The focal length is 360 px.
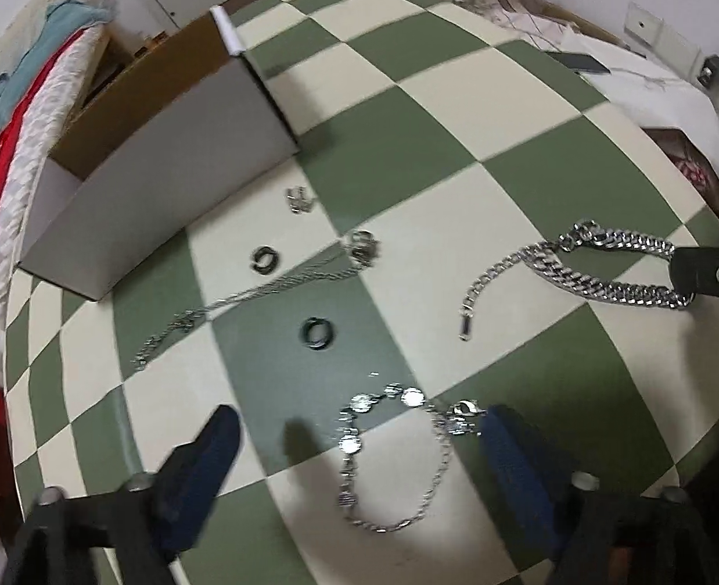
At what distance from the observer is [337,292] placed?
0.505 ft

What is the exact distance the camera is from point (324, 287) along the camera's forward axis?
0.156 meters

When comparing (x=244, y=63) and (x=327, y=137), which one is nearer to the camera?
(x=244, y=63)

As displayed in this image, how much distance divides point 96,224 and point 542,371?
9.03 inches

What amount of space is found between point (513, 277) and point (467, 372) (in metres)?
0.043

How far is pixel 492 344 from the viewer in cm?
12.9

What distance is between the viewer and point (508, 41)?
0.184 metres

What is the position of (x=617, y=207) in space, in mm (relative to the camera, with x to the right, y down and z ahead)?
(119, -41, 131)

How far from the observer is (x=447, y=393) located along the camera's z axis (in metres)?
0.127

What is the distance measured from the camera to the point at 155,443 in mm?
154

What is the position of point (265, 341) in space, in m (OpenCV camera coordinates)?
(-0.042, 0.022, 0.155)

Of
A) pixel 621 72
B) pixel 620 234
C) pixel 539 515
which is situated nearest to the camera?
pixel 539 515

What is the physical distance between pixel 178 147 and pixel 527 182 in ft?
0.552

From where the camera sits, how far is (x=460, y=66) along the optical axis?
18.4 cm

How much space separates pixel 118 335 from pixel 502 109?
0.857ft

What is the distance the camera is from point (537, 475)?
6.7 cm

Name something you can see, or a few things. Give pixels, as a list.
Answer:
- thin bracelet (399,463)

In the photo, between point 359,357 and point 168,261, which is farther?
point 168,261
